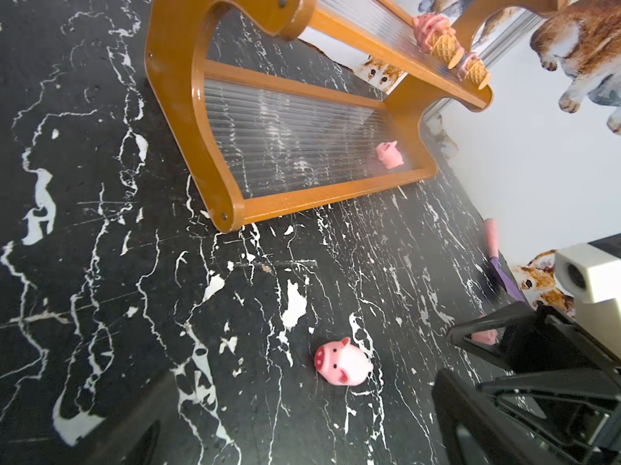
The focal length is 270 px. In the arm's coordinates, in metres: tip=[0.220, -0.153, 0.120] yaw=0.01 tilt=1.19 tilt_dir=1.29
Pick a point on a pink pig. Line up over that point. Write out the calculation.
Pink pig: pixel (343, 364)
Going straight down, the gripper lands at: (205, 407)
Offset right in the image ≈ 0.095 m
Offset up in the image ≈ 0.030 m
Image right, in the arm's axes = (cos(yaw), sin(yaw)) = (cos(0.01), sin(0.01)) = (1.000, 0.010)
Image up, in the arm's axes = (-sin(yaw), cos(yaw)) = (-0.010, 1.000)
Move = offset right · image right + offset up · image up = 0.095 · (1.000, 0.010) + 0.030 · (-0.010, 1.000) = (0.095, 0.031) m
Goal = tip + move = (0.220, -0.153) + (0.095, 0.031) = (0.315, -0.122) m
Distance to move = √(0.095² + 0.031²) = 0.100 m
Lined up already (within 0.02 m)? 0.100 ≥ 0.02, so no
